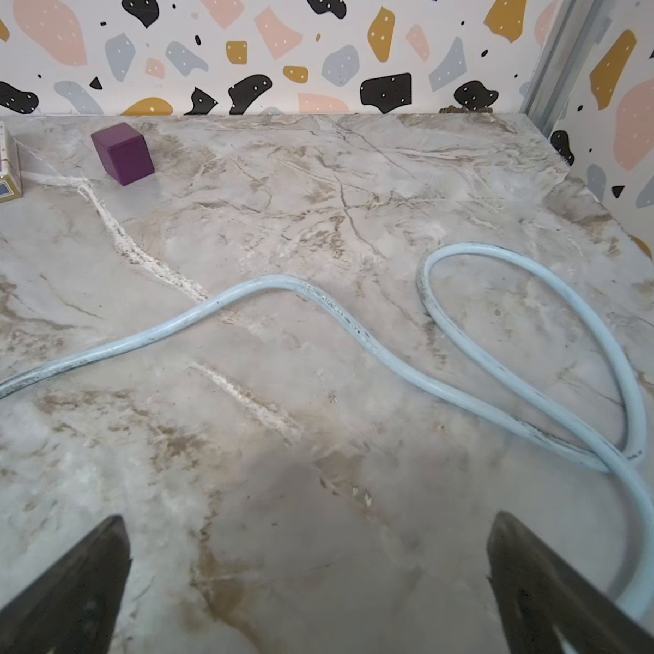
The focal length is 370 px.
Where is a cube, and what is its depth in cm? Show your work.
Location: (119, 144)
Edges: (101, 162), (146, 144)
Size in pixels = sqrt((146 - 101)**2 + (162 - 144)**2) = 48 px
Actual size ~ 3.6 cm
Depth = focal length * actual size / size in pixels = 370 * 3.6 / 48 = 27.8 cm
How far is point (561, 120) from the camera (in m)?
0.390
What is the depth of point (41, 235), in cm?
25.1
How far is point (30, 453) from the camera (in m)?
0.163
